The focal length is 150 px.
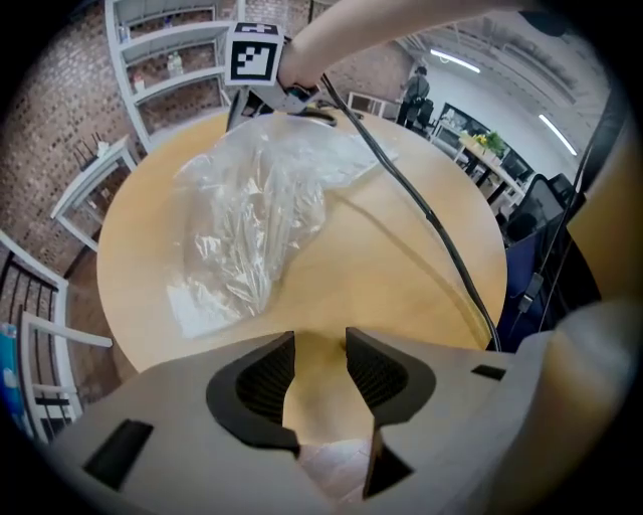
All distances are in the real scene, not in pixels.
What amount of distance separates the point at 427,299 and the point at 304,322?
0.13m

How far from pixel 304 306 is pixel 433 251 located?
0.578ft

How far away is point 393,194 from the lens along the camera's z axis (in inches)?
8.47

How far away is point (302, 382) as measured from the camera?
97mm

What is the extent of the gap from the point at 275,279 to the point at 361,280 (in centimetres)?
8.1

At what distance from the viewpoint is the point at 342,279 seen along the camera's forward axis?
0.464ft

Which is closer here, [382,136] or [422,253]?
[422,253]

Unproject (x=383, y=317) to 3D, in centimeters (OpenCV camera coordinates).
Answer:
(5.9, 5.7, 12.8)

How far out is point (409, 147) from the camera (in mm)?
349

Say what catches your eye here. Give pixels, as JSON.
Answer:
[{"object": "bag", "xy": [250, 221]}]

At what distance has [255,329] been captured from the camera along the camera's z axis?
0.11 meters

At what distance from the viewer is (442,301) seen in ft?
0.46

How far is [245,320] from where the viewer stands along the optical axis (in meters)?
0.12

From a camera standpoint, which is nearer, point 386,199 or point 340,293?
point 340,293

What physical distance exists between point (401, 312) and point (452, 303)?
7.8 cm

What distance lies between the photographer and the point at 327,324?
0.12 metres

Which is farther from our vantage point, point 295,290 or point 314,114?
point 314,114

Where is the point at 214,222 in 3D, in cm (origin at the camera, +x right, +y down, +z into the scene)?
(-11.6, -3.6, 14.6)
